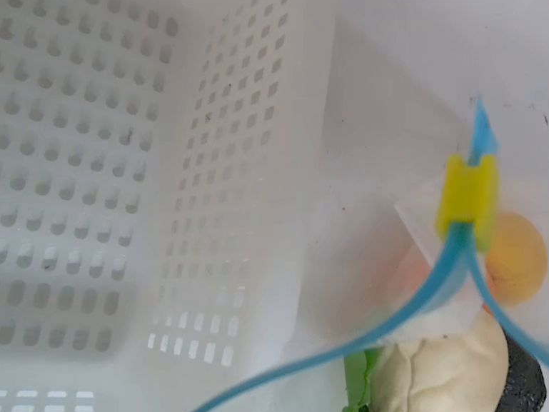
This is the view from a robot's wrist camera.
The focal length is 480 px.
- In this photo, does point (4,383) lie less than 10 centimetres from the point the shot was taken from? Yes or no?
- No.
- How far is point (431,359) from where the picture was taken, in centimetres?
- 21.7 centimetres.
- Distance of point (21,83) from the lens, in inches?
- 10.2 inches.
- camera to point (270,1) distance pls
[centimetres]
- 22.5 centimetres.
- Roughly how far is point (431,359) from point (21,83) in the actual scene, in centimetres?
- 22.9 centimetres.
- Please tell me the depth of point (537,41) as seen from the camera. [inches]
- 16.4 inches.
